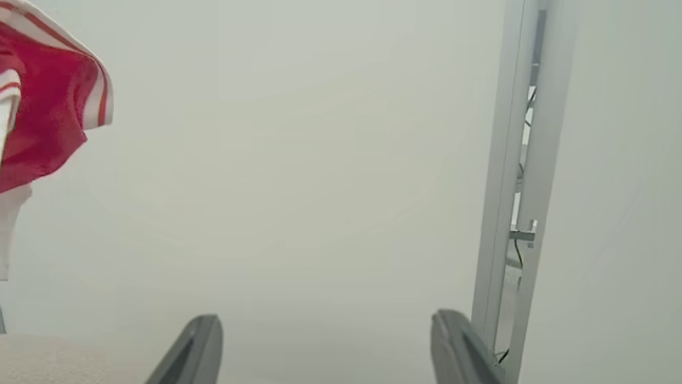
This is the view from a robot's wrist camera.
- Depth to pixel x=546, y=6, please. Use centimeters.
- Around 62.6 centimeters.
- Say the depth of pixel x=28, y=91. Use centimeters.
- Around 28.1 centimeters.
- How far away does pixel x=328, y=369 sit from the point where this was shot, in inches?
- Around 30.2 inches.
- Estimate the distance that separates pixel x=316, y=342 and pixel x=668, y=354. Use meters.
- Around 0.460 meters.
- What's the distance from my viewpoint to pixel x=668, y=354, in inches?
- Around 23.8 inches.
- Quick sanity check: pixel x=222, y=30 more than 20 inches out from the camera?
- Yes.
